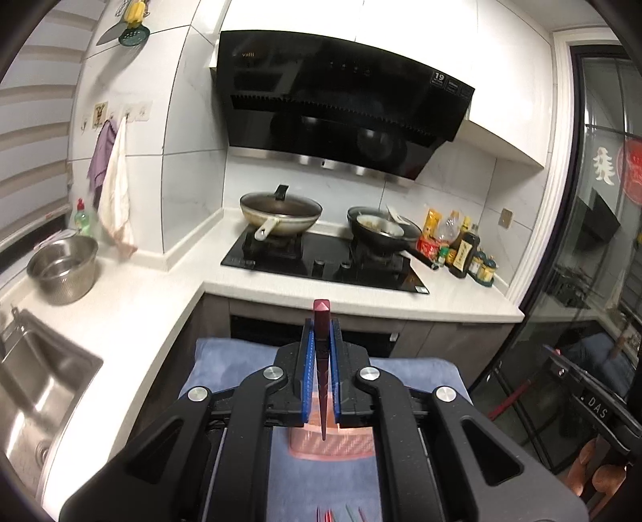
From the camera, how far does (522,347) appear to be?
1.690m

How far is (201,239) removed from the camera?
0.910 meters

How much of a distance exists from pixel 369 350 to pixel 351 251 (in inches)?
16.97

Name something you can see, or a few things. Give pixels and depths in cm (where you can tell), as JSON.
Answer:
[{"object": "dark red chopstick", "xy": [321, 313]}, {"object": "sink", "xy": [36, 385]}, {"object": "pink utensil basket", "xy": [332, 446], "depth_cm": 32.2}, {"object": "white L-shaped counter", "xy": [133, 297], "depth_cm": 52.0}, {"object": "steel bowl", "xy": [62, 266]}, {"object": "dark extractor hood", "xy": [337, 105], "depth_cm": 71.6}]

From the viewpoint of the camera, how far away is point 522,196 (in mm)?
904

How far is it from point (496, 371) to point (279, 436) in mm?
1242

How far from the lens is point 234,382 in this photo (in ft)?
1.513

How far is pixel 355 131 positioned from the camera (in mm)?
894

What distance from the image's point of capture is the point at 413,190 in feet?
3.846

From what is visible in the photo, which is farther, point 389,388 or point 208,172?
point 208,172

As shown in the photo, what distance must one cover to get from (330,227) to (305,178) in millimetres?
273

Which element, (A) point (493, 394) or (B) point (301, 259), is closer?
(B) point (301, 259)

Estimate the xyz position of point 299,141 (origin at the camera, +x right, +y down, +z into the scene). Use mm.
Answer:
(-92, -502, 950)

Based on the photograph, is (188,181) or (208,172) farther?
(208,172)

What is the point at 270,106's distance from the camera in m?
0.797

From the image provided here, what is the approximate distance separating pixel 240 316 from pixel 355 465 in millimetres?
562

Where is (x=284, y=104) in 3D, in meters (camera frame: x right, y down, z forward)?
(-0.139, -0.582, 0.780)

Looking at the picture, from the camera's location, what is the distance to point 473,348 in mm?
905
